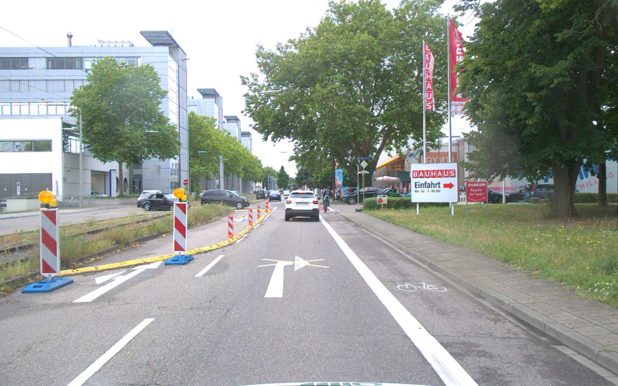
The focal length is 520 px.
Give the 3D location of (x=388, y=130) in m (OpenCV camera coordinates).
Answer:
(7.41, -5.61, 51.77)

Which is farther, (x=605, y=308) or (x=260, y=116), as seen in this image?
(x=260, y=116)

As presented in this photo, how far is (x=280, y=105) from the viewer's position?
51857mm

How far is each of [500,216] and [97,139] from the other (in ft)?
174

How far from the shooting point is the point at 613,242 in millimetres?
8971

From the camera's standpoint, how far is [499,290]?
7674 millimetres

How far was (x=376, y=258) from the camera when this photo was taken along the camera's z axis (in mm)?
11919

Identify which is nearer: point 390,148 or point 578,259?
point 578,259

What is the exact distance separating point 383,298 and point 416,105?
152 feet

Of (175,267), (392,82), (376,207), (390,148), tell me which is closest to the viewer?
(175,267)

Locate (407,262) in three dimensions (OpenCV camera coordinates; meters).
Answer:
(2.03, 1.50, 11.24)

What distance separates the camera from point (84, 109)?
62335 mm

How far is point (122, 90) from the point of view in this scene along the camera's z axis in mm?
64128

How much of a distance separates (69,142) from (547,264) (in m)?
67.6

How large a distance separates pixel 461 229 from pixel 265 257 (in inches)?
284

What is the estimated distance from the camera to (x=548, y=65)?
19.9 metres

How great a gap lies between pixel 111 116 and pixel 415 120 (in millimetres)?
36406

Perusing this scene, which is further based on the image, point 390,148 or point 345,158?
point 390,148

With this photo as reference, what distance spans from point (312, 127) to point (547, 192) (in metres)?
36.0

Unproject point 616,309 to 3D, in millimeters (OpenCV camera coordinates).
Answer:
(3531, 1336, 6071)

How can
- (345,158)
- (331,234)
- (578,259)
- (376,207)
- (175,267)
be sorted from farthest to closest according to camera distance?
(345,158) > (376,207) > (331,234) > (175,267) > (578,259)

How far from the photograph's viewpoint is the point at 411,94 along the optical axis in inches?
1978

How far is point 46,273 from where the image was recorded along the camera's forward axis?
8594 millimetres
